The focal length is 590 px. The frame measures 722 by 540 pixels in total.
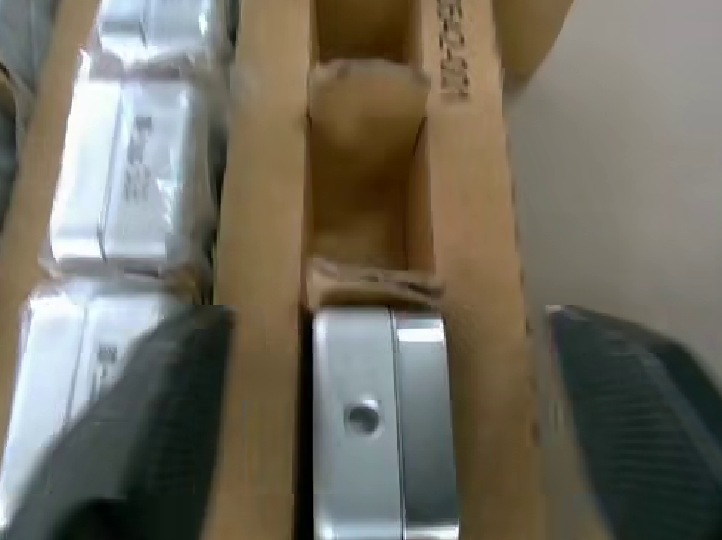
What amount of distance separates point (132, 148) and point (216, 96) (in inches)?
0.90

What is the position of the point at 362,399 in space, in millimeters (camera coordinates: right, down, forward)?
(0, 21, 92)

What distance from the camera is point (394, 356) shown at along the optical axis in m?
0.10

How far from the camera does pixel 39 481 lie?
0.06 metres

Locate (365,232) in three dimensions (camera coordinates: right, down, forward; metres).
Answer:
(0.001, -0.009, 0.148)

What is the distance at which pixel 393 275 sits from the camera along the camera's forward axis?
4.17 inches

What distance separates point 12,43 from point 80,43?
0.01 m

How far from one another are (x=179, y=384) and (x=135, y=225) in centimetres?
3.7

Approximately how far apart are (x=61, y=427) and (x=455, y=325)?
0.229 ft

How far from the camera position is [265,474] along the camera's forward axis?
9.7 cm

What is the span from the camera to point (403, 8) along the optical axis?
15.8 cm

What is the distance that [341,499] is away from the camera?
8.7 centimetres

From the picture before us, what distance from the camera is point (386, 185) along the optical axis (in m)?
0.15

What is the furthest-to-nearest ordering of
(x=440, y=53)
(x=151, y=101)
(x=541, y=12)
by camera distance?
(x=541, y=12) > (x=440, y=53) > (x=151, y=101)

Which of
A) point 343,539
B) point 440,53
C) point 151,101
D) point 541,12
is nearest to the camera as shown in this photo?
point 343,539

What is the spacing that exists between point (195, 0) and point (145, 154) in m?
0.04

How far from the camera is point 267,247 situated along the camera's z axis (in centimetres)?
11.4

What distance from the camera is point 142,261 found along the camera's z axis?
10.0 centimetres

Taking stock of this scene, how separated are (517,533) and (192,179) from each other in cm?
8.5

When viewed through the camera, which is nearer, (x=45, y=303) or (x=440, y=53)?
(x=45, y=303)

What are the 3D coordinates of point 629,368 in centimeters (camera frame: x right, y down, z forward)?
(3.7, 1.4, 8.1)

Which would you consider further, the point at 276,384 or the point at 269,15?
the point at 269,15

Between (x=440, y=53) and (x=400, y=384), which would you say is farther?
(x=440, y=53)
